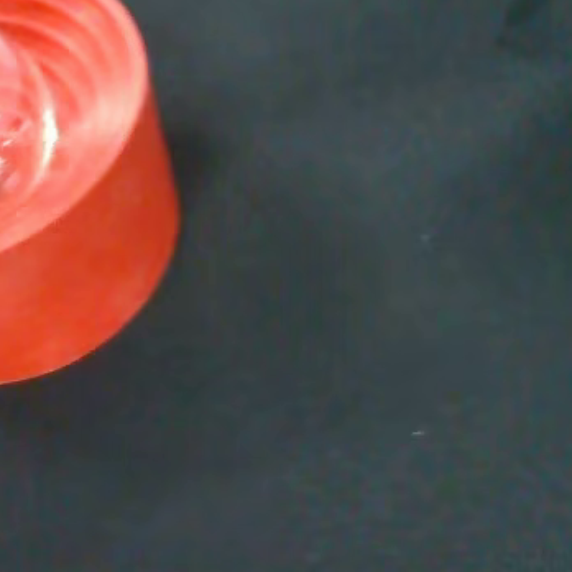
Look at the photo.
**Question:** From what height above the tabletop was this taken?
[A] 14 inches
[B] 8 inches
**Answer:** B

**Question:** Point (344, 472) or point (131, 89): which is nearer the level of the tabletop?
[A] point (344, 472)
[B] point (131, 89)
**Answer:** A

